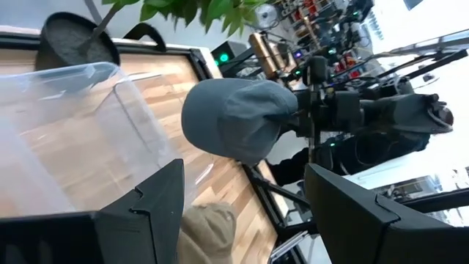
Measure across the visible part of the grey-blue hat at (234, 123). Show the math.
True size ≈ 13.9 cm
Opposite edges: (224, 156), (248, 80)
Size in the image = √((248 - 224)² + (156 - 80)²) = 80 px
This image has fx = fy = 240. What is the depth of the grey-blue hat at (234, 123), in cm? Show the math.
Distance from the camera = focal length × true size / size in the image = 240 × 13.9 / 80 = 41.7 cm
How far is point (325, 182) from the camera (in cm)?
9.0
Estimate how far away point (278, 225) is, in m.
0.875
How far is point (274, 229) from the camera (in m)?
0.874
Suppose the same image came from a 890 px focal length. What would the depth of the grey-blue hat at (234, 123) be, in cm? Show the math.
Distance from the camera = focal length × true size / size in the image = 890 × 13.9 / 80 = 154.6 cm
